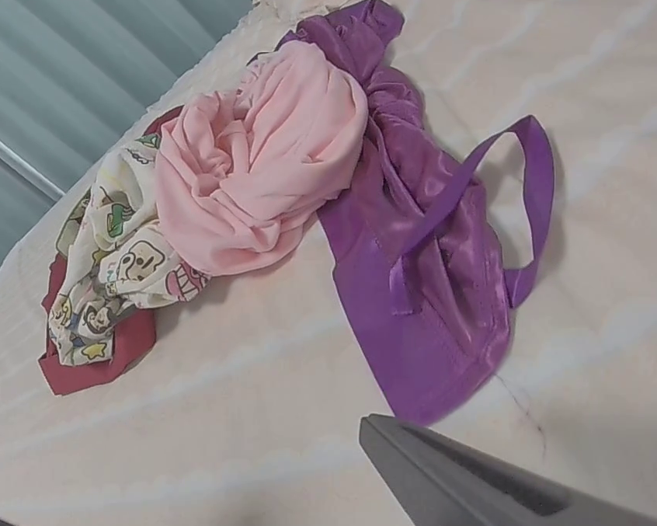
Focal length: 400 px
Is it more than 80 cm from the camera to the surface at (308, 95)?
No
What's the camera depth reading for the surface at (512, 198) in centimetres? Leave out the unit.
21.7
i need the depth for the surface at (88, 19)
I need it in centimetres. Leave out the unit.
114.9
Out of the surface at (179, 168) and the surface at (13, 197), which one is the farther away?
surface at (13, 197)
